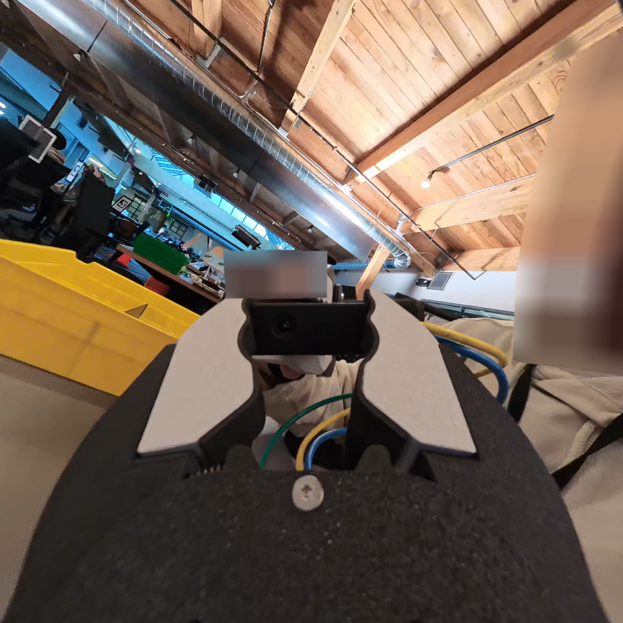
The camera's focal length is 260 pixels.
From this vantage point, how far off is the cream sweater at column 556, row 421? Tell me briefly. 27.3 cm from the camera.
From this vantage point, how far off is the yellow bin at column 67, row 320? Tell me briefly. 29.8 cm from the camera.
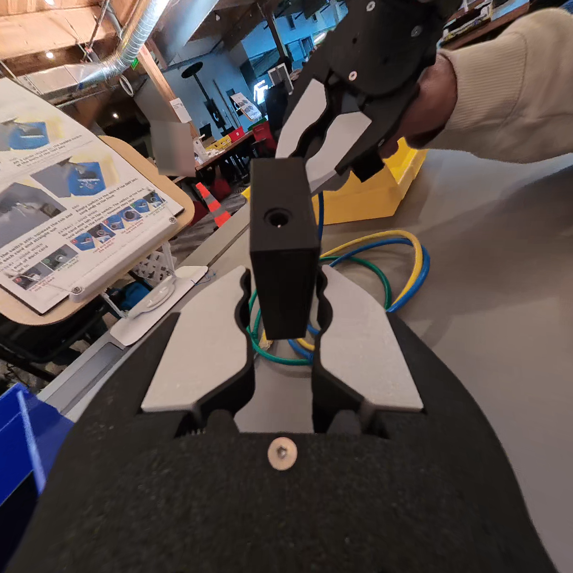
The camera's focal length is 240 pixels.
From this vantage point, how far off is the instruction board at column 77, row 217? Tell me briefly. 40.4 cm from the camera.
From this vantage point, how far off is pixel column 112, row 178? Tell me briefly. 45.1 cm from the camera.
